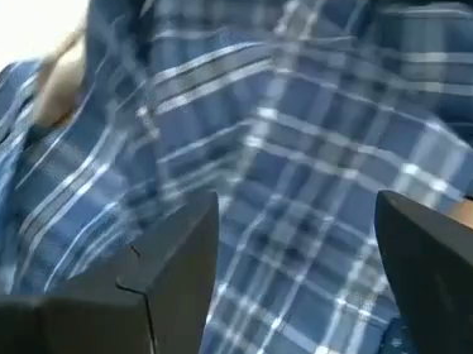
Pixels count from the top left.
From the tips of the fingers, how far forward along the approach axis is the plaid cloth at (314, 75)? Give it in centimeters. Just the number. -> 15.9
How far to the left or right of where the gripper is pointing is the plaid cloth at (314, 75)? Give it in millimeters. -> right 22
